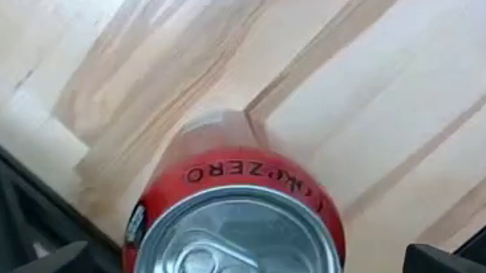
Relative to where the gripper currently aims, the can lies 0.3 centimeters left and 0.2 centimeters up.
